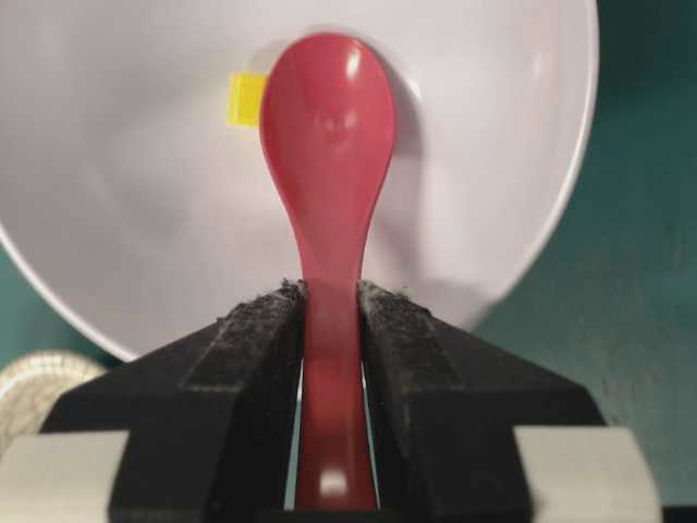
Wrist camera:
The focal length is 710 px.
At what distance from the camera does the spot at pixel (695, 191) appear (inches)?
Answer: 9.0 inches.
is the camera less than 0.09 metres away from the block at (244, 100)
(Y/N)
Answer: N.
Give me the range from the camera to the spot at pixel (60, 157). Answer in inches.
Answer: 8.1 inches.
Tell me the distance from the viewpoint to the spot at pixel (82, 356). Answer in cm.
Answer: 24.7 centimetres.
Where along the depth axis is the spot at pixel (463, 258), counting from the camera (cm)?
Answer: 19.1 centimetres.
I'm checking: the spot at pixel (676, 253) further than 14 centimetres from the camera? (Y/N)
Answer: Y.
